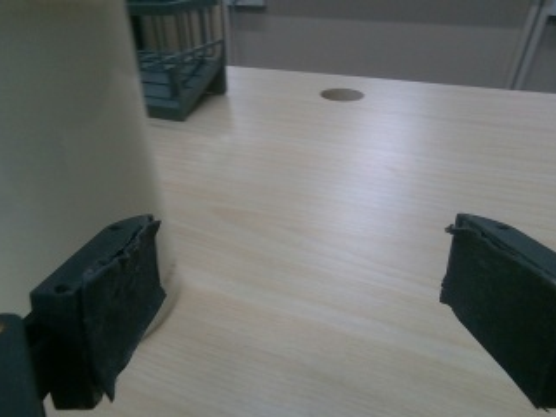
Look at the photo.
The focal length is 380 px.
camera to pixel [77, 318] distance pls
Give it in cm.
6.0 centimeters
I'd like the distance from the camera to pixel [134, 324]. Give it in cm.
7.7 centimeters
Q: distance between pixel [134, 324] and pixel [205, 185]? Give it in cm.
19.6 centimeters
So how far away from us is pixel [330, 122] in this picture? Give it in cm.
36.6 centimeters
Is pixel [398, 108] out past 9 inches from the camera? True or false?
True
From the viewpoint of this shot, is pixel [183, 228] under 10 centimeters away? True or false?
False
